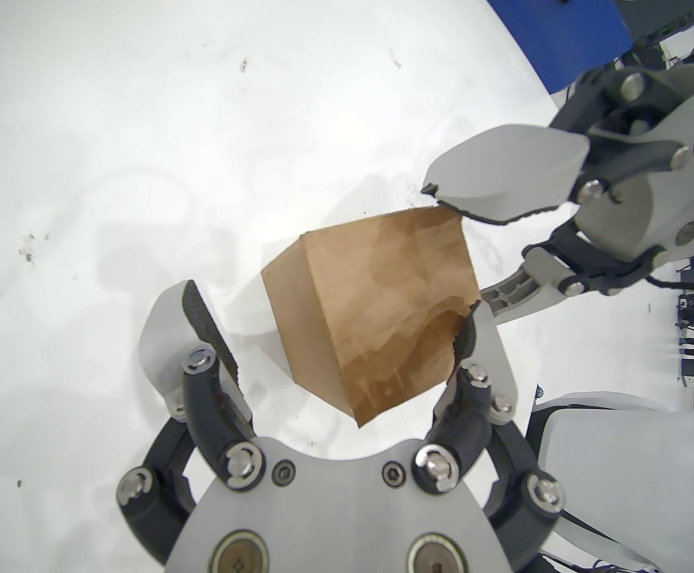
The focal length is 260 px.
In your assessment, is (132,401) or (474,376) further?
(132,401)

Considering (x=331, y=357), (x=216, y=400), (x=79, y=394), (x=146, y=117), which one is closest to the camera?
(x=216, y=400)

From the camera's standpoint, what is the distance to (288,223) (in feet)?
0.600

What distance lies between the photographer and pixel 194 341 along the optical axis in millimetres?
77

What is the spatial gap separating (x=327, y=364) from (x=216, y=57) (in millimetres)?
216

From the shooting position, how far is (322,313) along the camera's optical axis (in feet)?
0.320

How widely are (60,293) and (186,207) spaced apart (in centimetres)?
7.8

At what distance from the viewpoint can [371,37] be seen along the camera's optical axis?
9.34 inches

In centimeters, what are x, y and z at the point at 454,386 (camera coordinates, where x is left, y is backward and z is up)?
(-3.6, -7.9, -2.9)

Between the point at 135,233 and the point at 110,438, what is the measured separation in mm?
110

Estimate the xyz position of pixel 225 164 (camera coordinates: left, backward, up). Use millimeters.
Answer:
(73, -166, 83)

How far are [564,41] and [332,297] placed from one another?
646mm

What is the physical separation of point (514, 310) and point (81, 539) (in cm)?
24.9

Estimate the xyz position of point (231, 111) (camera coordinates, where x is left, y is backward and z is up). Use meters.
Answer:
(0.072, -0.171, 0.123)

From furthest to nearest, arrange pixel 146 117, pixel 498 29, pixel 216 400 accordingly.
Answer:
pixel 498 29 → pixel 146 117 → pixel 216 400

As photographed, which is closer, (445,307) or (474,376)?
(474,376)

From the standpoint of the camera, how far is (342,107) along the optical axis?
0.214m

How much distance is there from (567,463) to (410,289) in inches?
17.95

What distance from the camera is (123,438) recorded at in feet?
0.424

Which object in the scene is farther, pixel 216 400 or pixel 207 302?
pixel 207 302

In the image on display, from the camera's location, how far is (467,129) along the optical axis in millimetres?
294

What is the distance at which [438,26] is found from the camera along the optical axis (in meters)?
0.291

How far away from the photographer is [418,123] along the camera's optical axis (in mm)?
256
